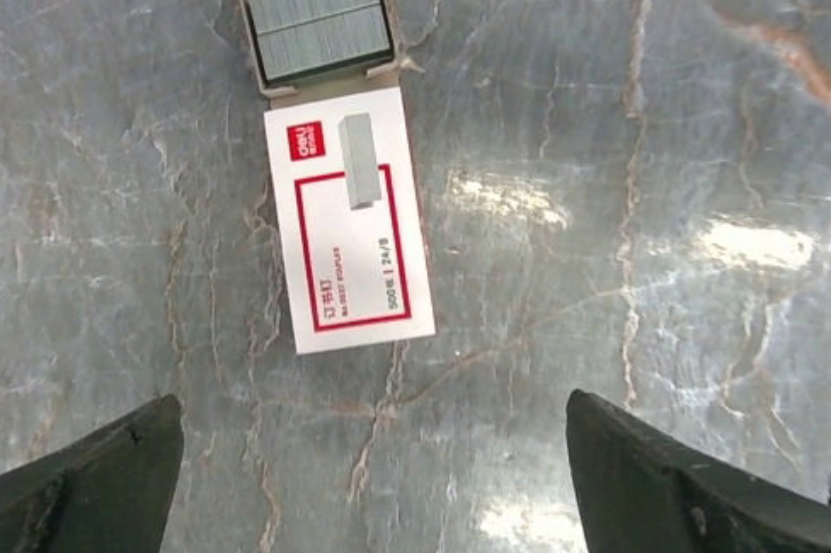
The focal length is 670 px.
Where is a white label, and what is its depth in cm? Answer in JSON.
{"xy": [355, 261], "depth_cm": 18.2}
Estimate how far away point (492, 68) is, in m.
0.194
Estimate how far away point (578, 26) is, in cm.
19.2
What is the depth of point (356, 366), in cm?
20.4
